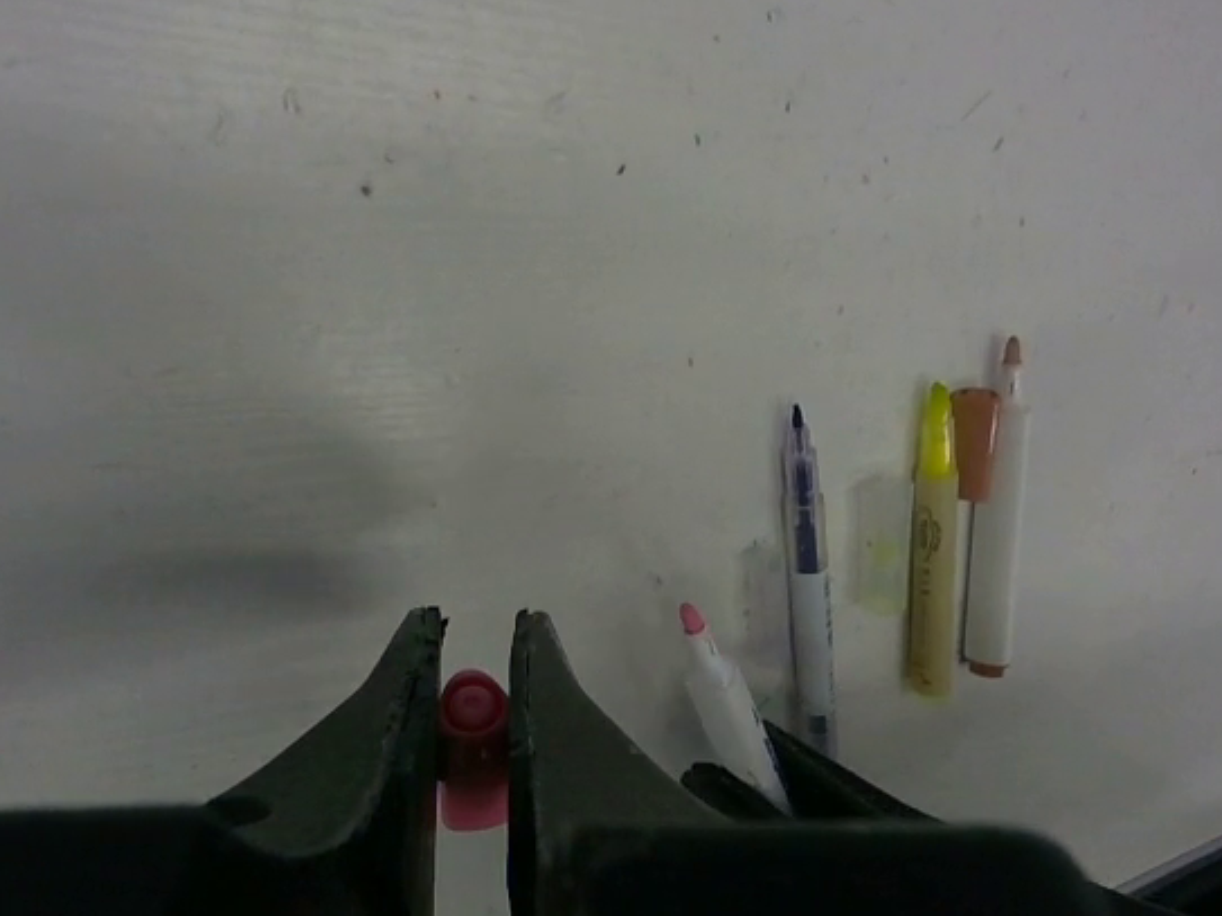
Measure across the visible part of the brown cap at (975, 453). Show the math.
Physical size ≈ 3.2 cm
Edge pixels: (975, 388), (975, 500)
Apparent size = 500 − 388 = 112 px
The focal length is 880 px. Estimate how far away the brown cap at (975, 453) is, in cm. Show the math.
Distance = focal length × physical size / apparent size = 880 × 3.2 / 112 = 25.1 cm
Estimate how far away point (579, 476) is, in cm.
19.3
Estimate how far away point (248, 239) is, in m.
0.147
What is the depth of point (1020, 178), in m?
0.225
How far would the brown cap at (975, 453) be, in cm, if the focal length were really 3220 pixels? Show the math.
Distance = focal length × physical size / apparent size = 3220 × 3.2 / 112 = 92.0 cm
